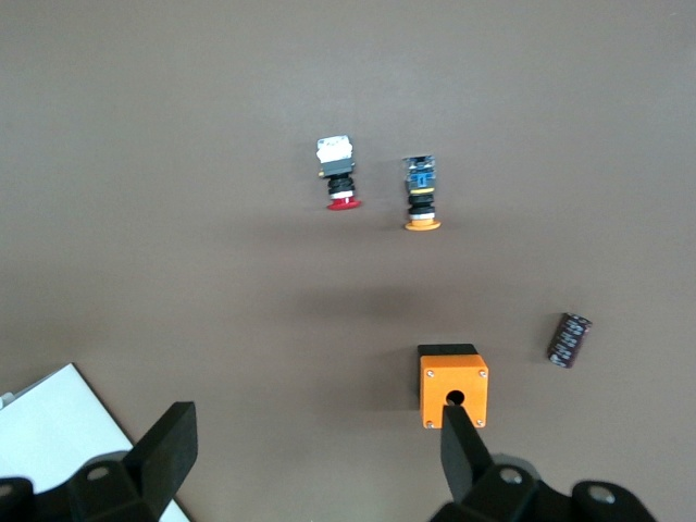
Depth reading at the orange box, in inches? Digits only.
18.8
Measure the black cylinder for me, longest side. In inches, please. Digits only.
2.6
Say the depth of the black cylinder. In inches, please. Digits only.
19.8
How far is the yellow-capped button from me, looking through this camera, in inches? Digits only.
18.0
